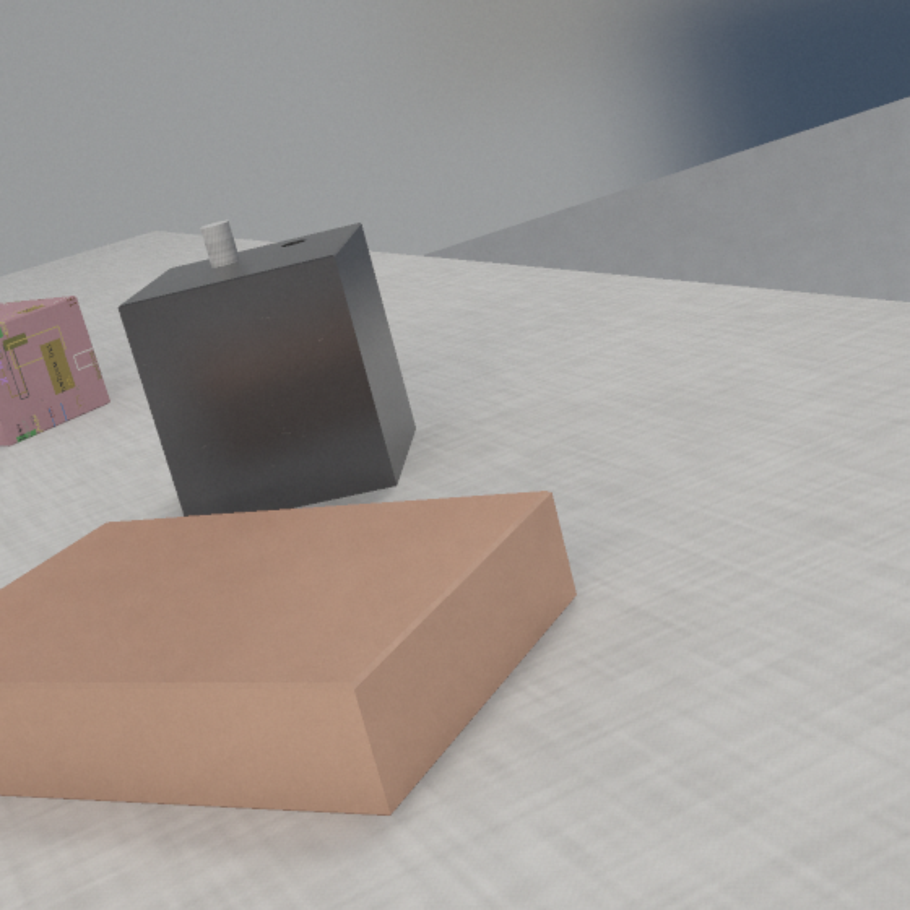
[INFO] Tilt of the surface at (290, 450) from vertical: 0 degrees
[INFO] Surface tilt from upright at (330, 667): 90 degrees
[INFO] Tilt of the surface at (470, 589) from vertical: 1 degree
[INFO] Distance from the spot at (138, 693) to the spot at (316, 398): 16.6 centimetres
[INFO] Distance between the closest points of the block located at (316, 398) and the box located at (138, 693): 5.9 centimetres
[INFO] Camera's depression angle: 16 degrees
